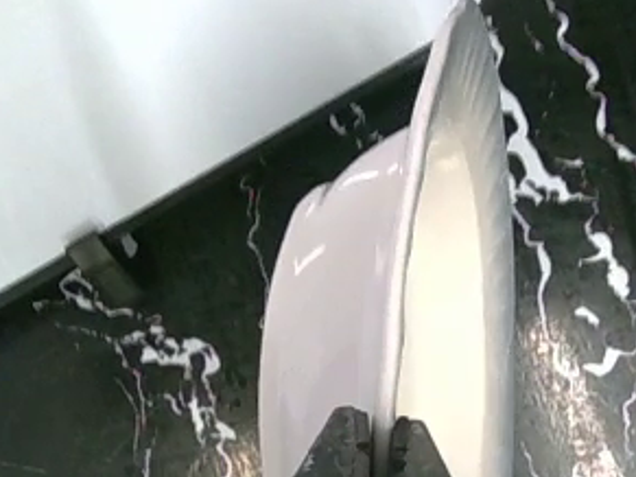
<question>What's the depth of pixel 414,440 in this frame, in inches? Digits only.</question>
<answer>4.7</answer>
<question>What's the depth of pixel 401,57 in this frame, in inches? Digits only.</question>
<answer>13.2</answer>
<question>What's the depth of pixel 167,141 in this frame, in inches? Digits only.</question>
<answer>12.5</answer>
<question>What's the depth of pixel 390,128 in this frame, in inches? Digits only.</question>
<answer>13.8</answer>
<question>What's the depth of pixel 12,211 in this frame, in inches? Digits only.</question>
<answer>12.2</answer>
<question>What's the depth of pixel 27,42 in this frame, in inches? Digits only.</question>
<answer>11.5</answer>
